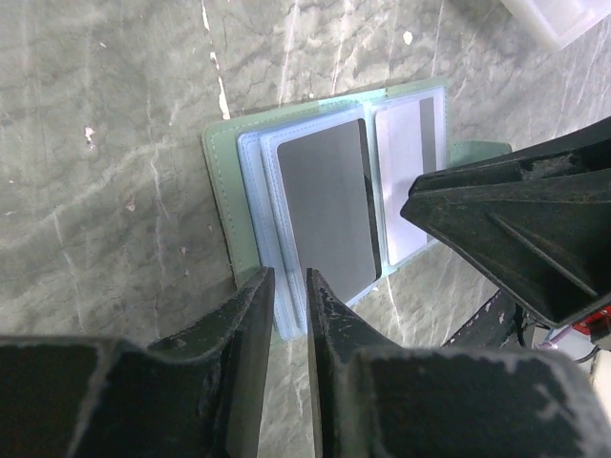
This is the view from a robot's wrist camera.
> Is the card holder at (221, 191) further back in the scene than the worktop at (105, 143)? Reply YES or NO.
YES
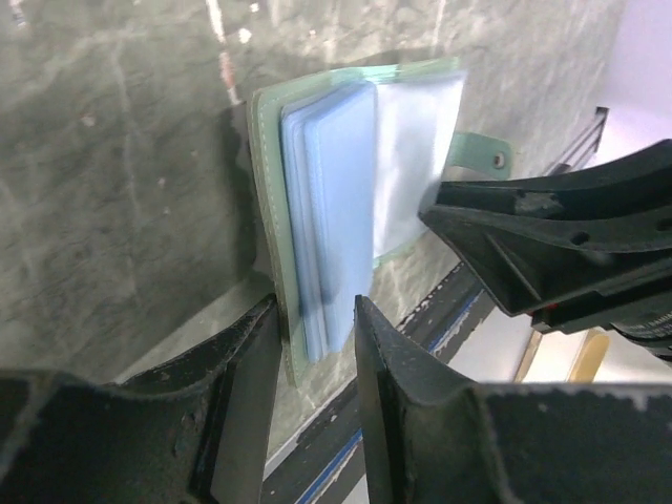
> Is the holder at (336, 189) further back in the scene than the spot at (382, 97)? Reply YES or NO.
NO
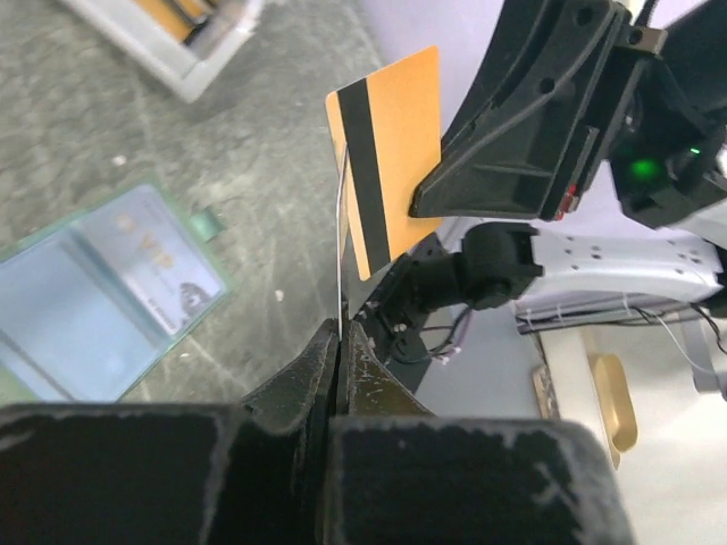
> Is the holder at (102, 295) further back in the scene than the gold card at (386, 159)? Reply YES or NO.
YES
